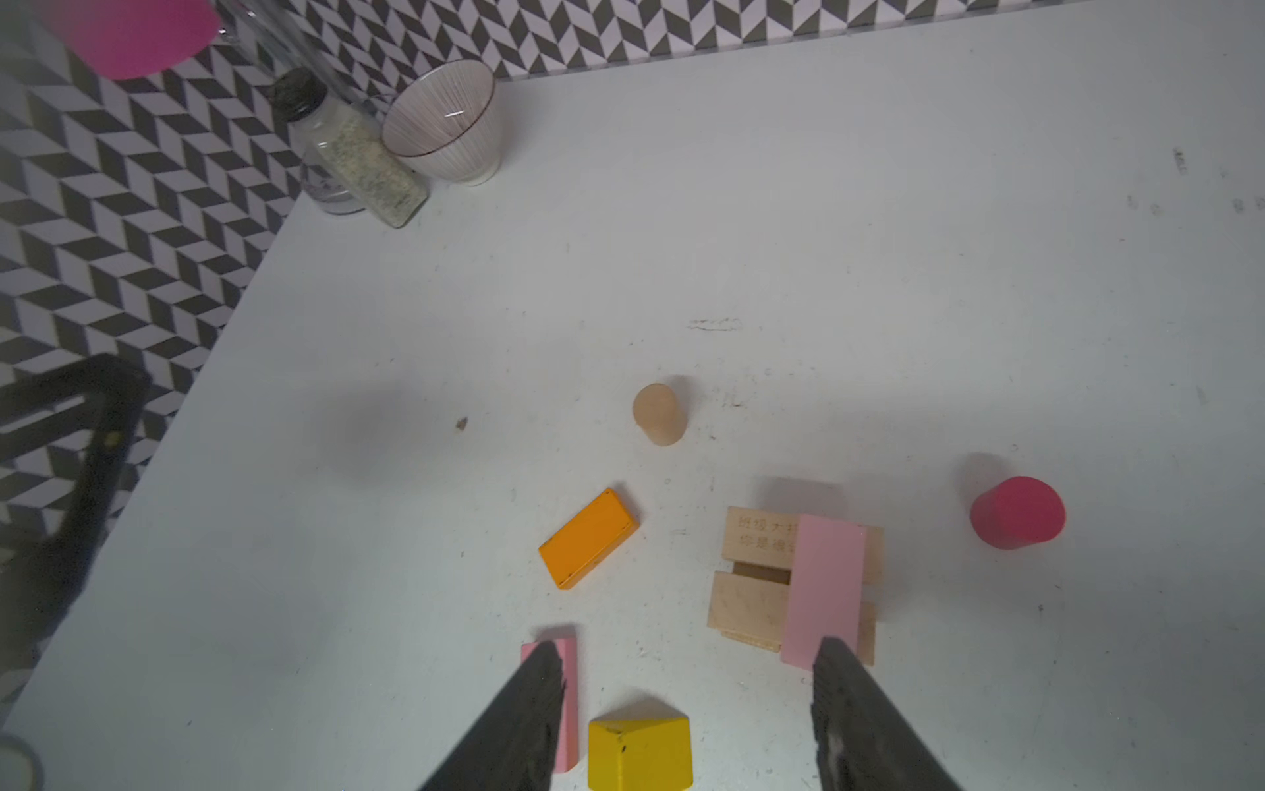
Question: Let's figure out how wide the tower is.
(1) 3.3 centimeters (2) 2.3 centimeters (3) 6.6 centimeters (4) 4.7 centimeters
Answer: 3

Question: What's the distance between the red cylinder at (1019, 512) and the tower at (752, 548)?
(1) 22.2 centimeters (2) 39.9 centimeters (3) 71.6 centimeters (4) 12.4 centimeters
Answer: 4

